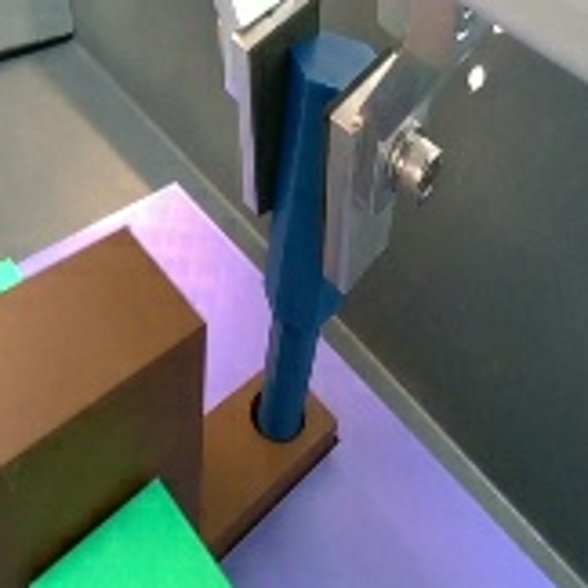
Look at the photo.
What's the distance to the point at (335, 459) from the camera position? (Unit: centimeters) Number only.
19.8
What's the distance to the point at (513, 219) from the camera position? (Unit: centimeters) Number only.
24.9
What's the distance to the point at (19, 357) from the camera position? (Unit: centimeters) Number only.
10.3
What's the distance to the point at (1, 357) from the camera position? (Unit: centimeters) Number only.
10.2
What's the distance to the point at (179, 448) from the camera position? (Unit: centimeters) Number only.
12.8
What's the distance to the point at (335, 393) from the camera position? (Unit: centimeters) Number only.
21.5
